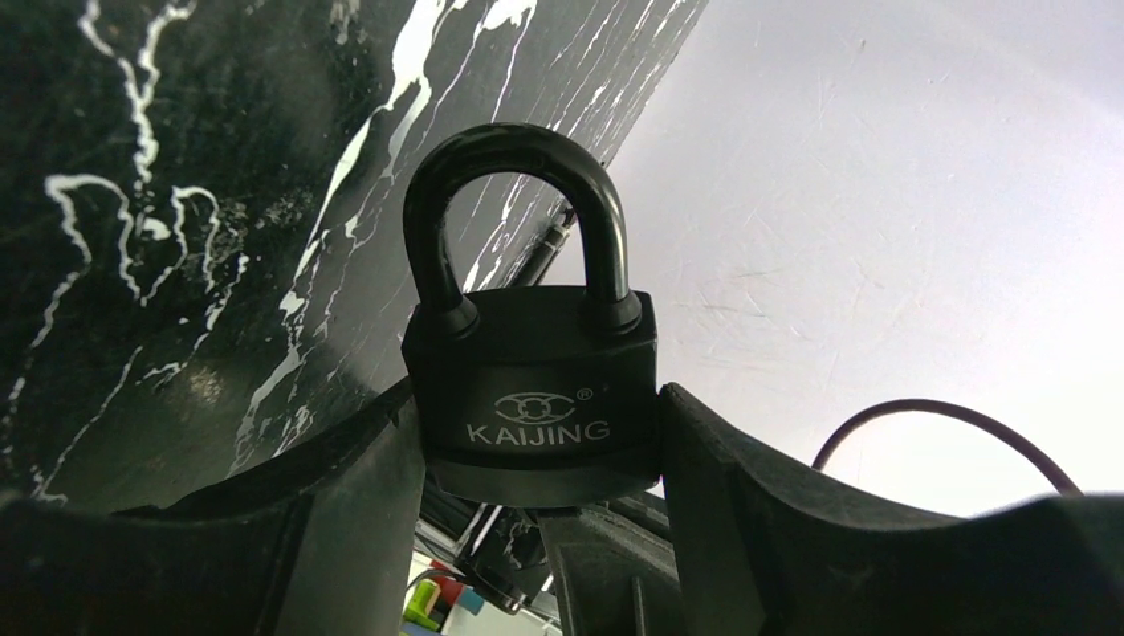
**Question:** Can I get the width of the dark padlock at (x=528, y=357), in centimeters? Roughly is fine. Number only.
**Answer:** 5

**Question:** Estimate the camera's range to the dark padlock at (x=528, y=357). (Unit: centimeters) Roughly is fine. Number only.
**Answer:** 11

